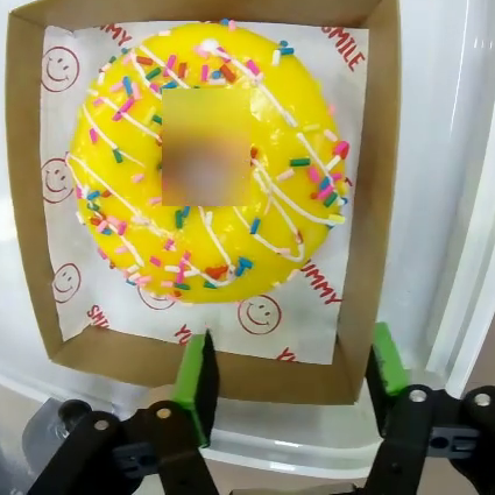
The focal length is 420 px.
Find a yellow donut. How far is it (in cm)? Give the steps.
Pixel: (207, 163)
Edge pixels: (143, 41), (267, 289)
Size in pixels = sqrt((267 - 143)^2 + (289 - 41)^2) = 277 px
Physical size ≈ 8.9 cm
Depth = focal length * physical size / size in pixels = 420 * 8.9 / 277 = 13.5 cm
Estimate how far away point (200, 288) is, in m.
0.136
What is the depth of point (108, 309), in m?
0.168
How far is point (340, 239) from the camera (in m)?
0.151
